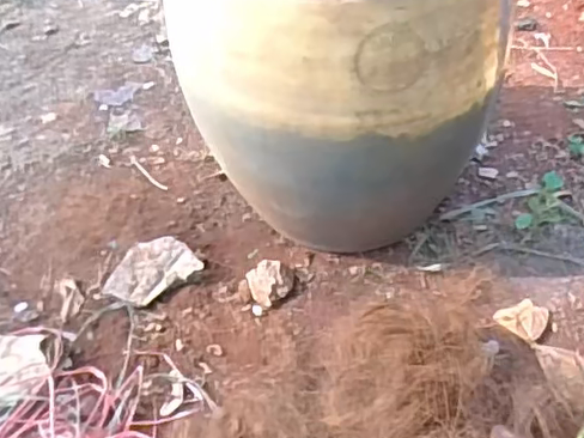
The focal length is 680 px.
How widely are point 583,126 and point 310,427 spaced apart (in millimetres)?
813

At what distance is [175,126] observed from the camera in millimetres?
1312

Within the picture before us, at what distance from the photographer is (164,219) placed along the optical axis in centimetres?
112.9

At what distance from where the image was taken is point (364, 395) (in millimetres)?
717

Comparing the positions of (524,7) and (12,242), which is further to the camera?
(524,7)

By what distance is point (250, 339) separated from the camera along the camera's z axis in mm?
941

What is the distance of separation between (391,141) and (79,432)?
0.504 meters

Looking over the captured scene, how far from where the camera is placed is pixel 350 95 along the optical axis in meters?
0.734

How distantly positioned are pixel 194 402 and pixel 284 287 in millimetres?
198

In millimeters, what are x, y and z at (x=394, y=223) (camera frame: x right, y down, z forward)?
(152, 6, 996)

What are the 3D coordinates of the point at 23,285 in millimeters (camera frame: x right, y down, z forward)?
(-397, 97, 1045)

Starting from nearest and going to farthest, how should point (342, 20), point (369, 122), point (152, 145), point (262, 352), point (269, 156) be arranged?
point (342, 20) < point (369, 122) < point (269, 156) < point (262, 352) < point (152, 145)

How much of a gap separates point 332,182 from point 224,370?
28.8cm

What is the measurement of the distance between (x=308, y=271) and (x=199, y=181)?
297 millimetres

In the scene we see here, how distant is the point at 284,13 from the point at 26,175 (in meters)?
0.721

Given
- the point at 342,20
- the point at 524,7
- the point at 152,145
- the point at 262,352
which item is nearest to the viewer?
the point at 342,20

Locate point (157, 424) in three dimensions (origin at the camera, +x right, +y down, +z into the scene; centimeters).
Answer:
(-16.1, 24.7, 85.0)

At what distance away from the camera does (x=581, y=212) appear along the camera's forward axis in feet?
3.492

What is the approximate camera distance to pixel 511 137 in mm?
1205

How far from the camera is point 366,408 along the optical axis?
70.3cm

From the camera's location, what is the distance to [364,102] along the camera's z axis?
2.430 ft

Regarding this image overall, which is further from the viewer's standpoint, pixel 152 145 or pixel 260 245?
pixel 152 145

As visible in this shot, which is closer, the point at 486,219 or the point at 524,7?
the point at 486,219
